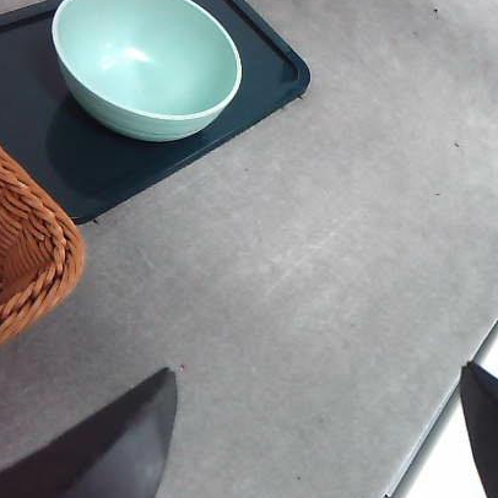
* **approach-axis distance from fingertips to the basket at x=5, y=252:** 7 in
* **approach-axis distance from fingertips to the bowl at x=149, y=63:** 14 in
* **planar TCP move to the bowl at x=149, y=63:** 5 in to the left and 2 in up
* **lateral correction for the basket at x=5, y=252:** 7 in to the left
